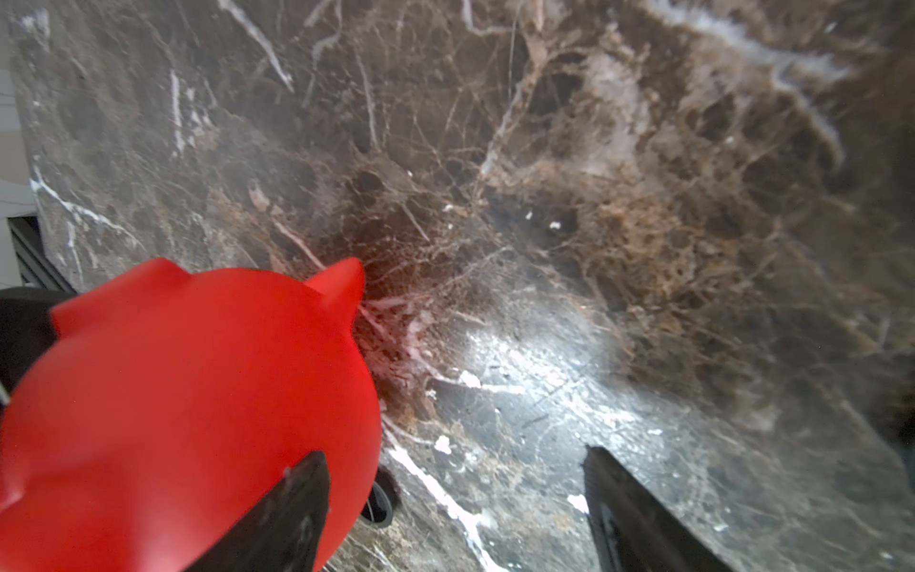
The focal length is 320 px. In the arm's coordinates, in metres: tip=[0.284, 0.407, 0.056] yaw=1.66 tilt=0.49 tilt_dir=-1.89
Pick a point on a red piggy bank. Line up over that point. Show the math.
Red piggy bank: at (198, 378)
Spot straight below the gripper: (503, 389)
Error right in the image ≈ -0.069 m
Error up in the image ≈ 0.025 m
Image right, in the arm's axes = (cos(yaw), sin(yaw)) = (cos(1.66), sin(1.66)) = (-0.089, 0.996)
Image up, in the arm's axes = (-sin(yaw), cos(yaw)) = (-0.996, -0.089)
Move = error right × image right + error up × image up = -0.069 × (-0.089, 0.996) + 0.025 × (-0.996, -0.089) = (-0.019, -0.071) m
Goal = tip + move = (0.284, 0.407) + (-0.019, -0.071) = (0.265, 0.336) m
Length of the move = √((-0.019)² + (-0.071)²) = 0.073 m
Lined up before moving (within 0.02 m)? 0.073 ≥ 0.02, so no
